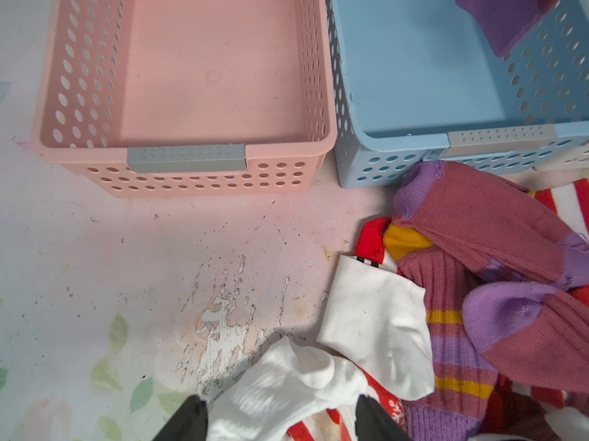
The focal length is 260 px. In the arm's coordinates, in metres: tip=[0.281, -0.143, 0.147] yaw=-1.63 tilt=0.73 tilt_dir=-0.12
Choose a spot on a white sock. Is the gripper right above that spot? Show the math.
White sock: pixel (281, 388)
Spot straight below the gripper: (274, 357)
Offset right in the picture: about 0.005 m
Offset up in the picture: about -0.020 m
Picture right, in the arm's axes = (cos(yaw), sin(yaw)) = (cos(-1.63), sin(-1.63)) = (-0.059, -0.998)
Picture up, in the arm's axes = (-sin(yaw), cos(yaw)) = (0.998, -0.059)
Move = offset right * picture right + offset up * picture up = 0.005 * (-0.059, -0.998) + (-0.020) * (0.998, -0.059) = (-0.020, -0.004) m
Goal = tip + move = (0.281, -0.143) + (-0.020, -0.004) = (0.261, -0.147) m
Distance to move = sqrt((-0.020)^2 + (-0.004)^2) = 0.02040 m
Lined up (within 0.02 m)? 0.02040 >= 0.02, so no
